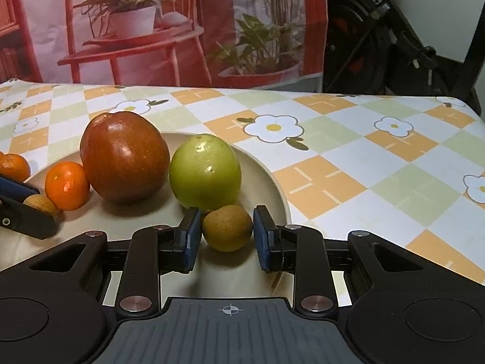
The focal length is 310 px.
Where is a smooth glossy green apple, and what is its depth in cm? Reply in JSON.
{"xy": [205, 170], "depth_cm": 17.5}
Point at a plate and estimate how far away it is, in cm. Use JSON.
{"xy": [235, 274], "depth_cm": 14.8}
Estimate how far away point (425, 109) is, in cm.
30.9
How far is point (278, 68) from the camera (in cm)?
112.4
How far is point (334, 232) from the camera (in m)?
0.17
